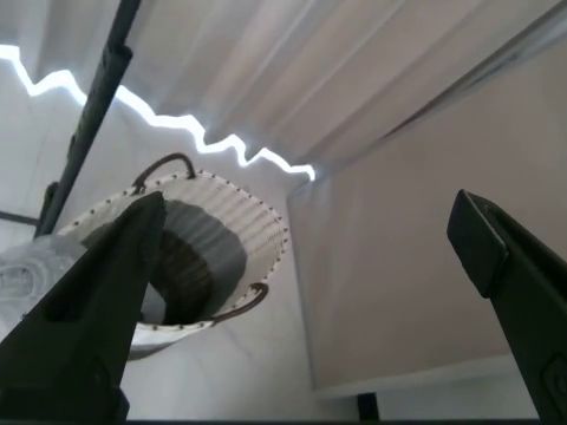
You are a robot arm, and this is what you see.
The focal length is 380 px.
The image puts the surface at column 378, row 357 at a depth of 1.2 m.
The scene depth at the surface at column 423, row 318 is 1.1 m.
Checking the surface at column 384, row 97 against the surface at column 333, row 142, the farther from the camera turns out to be the surface at column 333, row 142.
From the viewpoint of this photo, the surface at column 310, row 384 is 1.3 m away.
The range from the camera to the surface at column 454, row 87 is 1.3 m.
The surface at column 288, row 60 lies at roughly 1.2 m from the camera.
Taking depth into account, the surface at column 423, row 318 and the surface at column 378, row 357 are 0.2 m apart.
